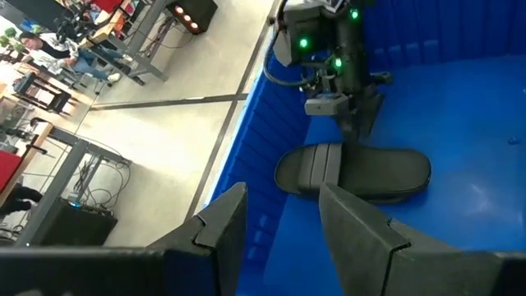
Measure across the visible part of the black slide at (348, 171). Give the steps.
Real span ≈ 25.8 cm
Edge pixels: (277, 166), (429, 178)
Span in the image = √((429 − 277)² + (178 − 166)²) = 152 px
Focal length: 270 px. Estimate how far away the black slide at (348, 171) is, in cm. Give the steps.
Distance from the camera = focal length × real span ÷ span in the image = 270 × 25.8 ÷ 152 = 45.8 cm
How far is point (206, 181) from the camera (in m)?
2.141
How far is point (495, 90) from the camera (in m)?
0.451
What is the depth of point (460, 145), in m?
0.447
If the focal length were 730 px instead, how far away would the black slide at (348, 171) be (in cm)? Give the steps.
Distance from the camera = focal length × real span ÷ span in the image = 730 × 25.8 ÷ 152 = 123.9 cm
